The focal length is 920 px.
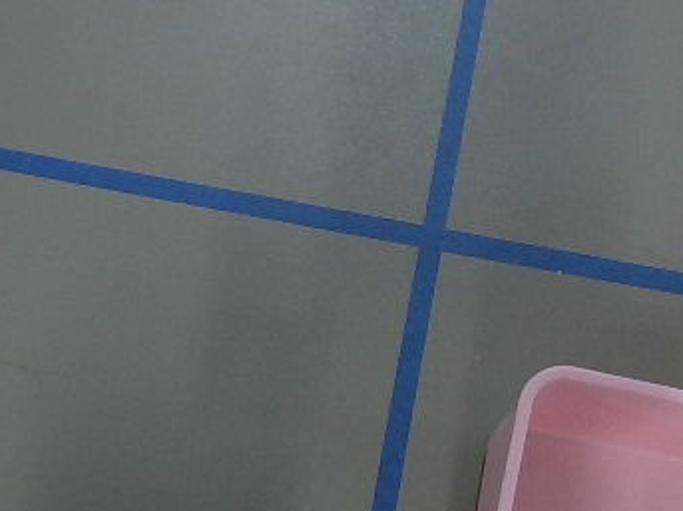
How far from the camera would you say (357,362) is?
0.39 m

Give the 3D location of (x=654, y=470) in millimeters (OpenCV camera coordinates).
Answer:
(130, 90, 383)

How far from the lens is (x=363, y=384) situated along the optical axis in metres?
0.39

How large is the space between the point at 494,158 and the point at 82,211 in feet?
0.61

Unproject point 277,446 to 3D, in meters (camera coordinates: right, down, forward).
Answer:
(-0.027, 0.081, 0.385)

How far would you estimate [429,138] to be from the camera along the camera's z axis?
421 millimetres

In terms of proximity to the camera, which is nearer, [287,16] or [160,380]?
[160,380]

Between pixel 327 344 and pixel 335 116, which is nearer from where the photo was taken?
pixel 327 344

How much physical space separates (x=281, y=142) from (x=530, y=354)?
5.72 inches

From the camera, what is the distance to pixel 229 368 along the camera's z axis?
393mm

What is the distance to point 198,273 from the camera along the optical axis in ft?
1.32

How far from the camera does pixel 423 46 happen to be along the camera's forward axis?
17.00 inches

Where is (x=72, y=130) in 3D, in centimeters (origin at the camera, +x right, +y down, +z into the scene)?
(-12.2, -5.7, 41.9)

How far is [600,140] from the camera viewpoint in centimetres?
42.2

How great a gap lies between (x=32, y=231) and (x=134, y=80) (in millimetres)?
84

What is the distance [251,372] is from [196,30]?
0.16 metres

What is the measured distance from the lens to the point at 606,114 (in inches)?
16.73

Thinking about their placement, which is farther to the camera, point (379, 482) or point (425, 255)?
point (425, 255)

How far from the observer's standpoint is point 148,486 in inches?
14.94

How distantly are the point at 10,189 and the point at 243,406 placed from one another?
0.472 feet

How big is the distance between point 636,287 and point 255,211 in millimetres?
170
